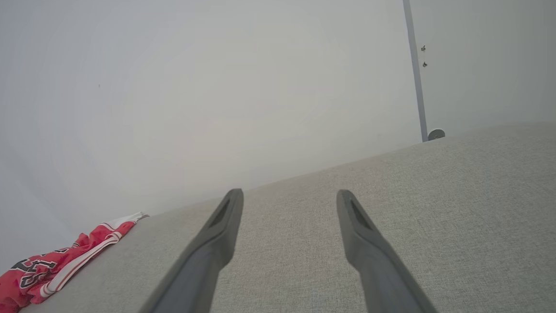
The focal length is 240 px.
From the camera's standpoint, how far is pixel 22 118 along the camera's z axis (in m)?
0.751

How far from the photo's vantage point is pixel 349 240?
84 mm

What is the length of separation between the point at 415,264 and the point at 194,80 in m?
0.609

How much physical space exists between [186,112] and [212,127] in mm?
77

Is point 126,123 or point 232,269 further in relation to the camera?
point 126,123

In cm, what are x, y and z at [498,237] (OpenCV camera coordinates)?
(20.4, 7.4, 20.0)

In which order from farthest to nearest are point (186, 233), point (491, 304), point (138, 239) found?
1. point (138, 239)
2. point (186, 233)
3. point (491, 304)

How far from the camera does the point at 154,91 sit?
649 millimetres

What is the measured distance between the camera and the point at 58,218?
93.8cm

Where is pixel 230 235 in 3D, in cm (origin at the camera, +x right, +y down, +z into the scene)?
(-1.7, 2.8, 8.4)

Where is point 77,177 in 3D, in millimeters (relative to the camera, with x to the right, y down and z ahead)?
(-690, 74, 822)

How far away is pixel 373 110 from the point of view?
586 mm

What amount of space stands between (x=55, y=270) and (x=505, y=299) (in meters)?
0.702

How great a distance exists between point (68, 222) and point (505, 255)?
4.258 ft

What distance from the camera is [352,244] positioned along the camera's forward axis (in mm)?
82

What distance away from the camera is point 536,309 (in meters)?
0.144

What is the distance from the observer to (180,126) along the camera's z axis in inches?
26.81

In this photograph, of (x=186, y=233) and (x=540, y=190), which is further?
(x=186, y=233)

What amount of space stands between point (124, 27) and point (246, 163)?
44.2cm

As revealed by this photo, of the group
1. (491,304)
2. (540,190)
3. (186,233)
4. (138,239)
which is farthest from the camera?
(138,239)

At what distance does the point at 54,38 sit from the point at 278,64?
589 millimetres

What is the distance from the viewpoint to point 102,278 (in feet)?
1.325

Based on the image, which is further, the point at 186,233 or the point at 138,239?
the point at 138,239
